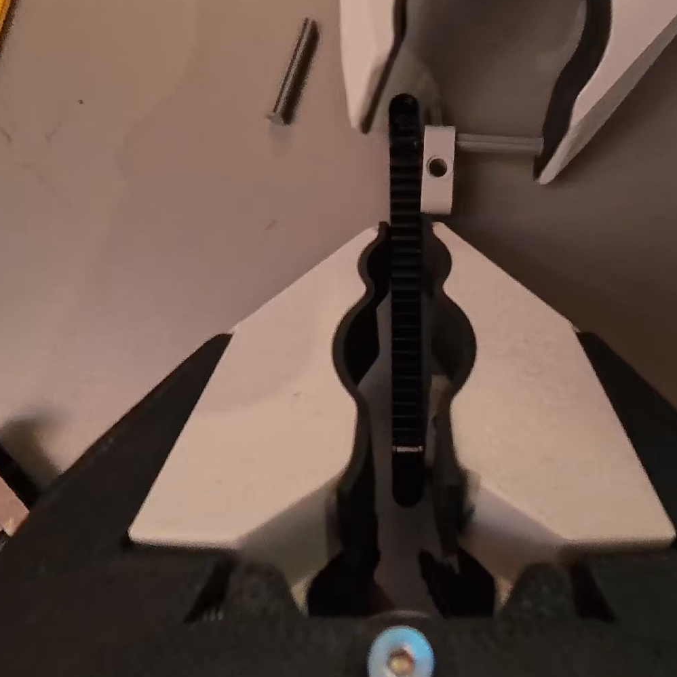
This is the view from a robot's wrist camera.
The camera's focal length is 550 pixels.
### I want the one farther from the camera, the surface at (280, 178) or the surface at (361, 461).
the surface at (280, 178)

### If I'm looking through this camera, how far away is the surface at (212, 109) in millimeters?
158 mm

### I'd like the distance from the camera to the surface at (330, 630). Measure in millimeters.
55 mm

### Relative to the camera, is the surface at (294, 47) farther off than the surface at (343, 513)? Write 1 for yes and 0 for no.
1

